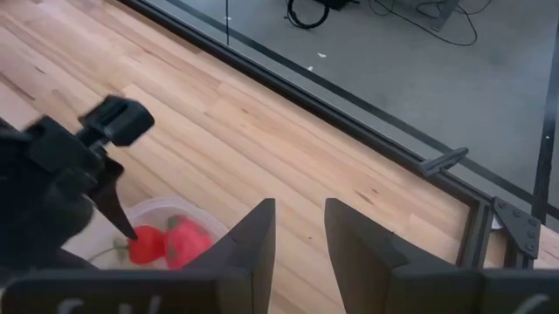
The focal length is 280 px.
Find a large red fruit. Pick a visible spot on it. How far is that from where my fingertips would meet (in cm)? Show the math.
Where the fingertips would meet: at (305, 206), depth ≈ 10.9 cm
Large red fruit: at (187, 236), depth ≈ 27.6 cm
Ahead = object depth - fingertip depth = 27.6 - 10.9 = 16.7 cm
Right of the fingertips ≈ -9.9 cm
Down from the fingertips ≈ 5.8 cm
Straight-line distance = √(ahead² + right² + down²) = √(16.7² + (-9.9)² + 5.8²) = 20.3 cm
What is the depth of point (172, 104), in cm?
42.8
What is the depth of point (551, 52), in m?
2.385
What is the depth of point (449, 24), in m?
2.393
